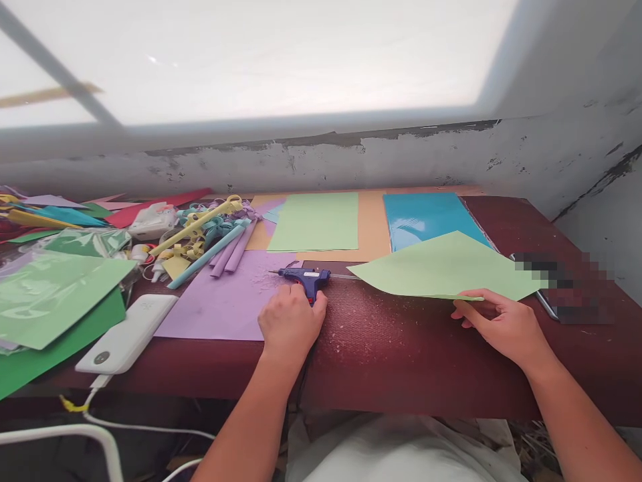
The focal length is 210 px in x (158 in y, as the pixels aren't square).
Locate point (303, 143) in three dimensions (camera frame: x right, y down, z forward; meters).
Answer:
(-0.045, -0.365, 0.616)

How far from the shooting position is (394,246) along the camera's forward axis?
1.476 ft

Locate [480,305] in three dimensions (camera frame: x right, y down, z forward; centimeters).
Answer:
(24.3, 13.0, 29.2)

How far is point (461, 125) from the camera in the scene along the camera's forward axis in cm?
51.2

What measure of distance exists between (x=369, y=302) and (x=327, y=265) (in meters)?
0.128

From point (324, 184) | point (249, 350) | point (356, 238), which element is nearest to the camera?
point (249, 350)

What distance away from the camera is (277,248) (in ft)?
1.687

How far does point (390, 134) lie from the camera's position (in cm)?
55.8

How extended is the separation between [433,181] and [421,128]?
21.8 cm

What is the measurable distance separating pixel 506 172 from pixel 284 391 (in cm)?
89.9

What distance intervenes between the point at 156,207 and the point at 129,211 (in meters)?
0.181

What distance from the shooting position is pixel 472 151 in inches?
22.24

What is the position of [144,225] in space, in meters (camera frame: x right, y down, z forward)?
(-0.436, -0.051, 0.593)

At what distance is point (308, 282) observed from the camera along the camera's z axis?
1.286 feet

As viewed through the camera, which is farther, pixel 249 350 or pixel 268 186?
pixel 268 186

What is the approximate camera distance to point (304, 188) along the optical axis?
2.527 ft

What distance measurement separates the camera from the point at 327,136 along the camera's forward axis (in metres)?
0.583

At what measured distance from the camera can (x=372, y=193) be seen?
2.072 feet

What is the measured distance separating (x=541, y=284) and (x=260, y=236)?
1.943ft

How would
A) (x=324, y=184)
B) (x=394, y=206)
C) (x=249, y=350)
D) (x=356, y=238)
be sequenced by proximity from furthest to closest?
(x=324, y=184)
(x=394, y=206)
(x=356, y=238)
(x=249, y=350)

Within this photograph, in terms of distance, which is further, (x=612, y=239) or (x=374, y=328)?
(x=612, y=239)

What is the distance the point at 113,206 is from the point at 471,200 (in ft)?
3.612

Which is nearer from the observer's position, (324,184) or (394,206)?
(394,206)
